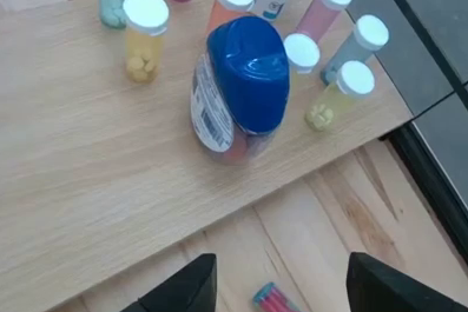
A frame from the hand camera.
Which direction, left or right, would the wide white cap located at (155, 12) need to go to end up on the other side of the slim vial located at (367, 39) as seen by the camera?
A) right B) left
A)
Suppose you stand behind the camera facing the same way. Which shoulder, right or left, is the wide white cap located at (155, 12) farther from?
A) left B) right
B)
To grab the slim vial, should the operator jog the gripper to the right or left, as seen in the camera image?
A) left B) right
B)
